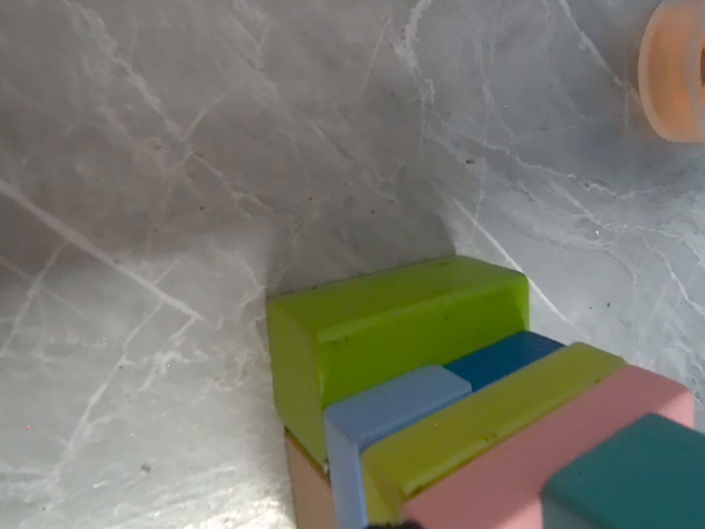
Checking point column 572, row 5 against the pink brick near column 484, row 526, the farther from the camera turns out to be point column 572, row 5.
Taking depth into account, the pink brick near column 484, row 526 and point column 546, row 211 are 120 mm apart.
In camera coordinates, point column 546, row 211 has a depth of 191 mm.
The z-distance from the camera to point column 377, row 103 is 155 mm.
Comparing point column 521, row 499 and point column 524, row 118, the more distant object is point column 524, row 118.
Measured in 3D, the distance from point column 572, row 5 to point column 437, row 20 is 55 mm.
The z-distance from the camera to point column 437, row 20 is 159 mm.
